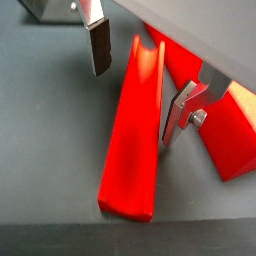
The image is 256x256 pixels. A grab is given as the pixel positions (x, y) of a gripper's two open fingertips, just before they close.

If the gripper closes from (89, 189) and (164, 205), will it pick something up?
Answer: No

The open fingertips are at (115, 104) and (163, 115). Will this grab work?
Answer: Yes

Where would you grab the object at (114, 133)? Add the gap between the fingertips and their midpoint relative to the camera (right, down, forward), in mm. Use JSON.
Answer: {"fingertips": [[109, 108], [167, 122]], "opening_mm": 60, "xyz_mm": [13, -10, 157]}

